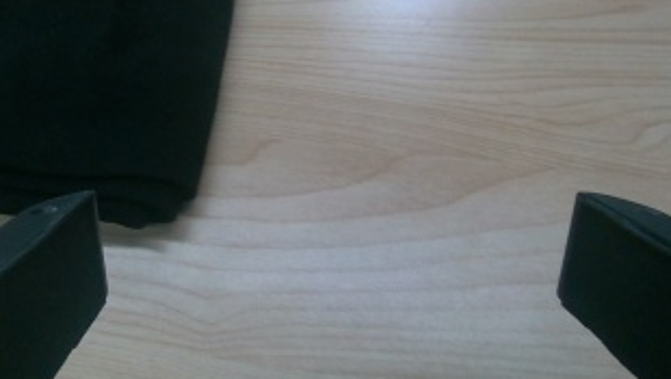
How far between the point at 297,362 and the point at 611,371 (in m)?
0.099

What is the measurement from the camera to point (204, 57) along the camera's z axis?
194 mm

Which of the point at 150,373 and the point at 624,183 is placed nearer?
the point at 150,373

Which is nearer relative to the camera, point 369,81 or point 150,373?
point 150,373

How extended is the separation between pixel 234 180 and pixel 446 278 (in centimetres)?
8.6

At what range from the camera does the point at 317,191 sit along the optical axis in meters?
0.181

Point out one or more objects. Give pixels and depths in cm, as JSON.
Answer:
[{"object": "cloth", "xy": [40, 55], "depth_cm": 17.8}]

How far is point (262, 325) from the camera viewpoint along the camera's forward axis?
158mm

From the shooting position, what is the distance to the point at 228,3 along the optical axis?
8.28 inches

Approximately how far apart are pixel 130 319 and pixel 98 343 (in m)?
0.013

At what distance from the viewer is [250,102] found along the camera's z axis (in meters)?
0.198

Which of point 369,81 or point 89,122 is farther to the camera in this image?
point 369,81

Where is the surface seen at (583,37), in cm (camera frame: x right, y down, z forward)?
(11.2, -6.9, 22.2)

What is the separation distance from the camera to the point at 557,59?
0.216 metres

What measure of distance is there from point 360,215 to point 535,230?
63 millimetres

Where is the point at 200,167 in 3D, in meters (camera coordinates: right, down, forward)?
(-0.051, -0.008, 0.173)

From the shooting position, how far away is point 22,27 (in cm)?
18.2

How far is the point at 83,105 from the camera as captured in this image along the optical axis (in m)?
0.171
